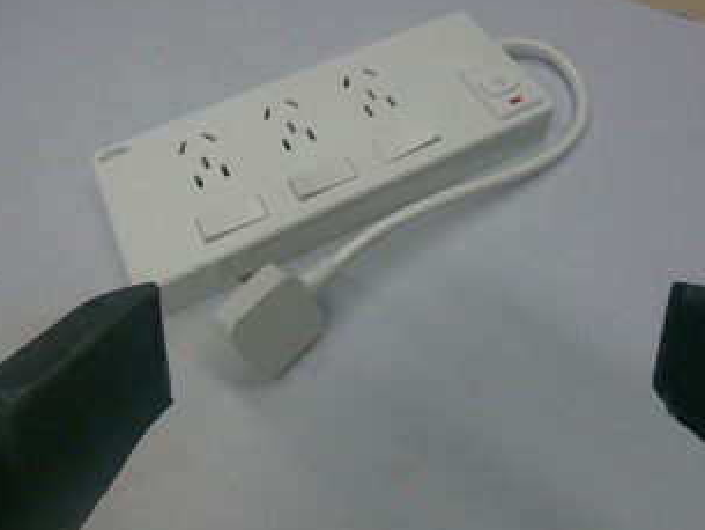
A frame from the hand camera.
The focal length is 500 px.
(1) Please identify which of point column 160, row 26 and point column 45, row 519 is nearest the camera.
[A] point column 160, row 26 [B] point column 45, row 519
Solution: [B]
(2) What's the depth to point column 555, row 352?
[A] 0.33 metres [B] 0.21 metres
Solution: [B]
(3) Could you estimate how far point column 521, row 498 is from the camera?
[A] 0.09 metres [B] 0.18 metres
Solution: [B]
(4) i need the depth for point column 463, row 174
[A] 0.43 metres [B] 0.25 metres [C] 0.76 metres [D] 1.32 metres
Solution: [B]
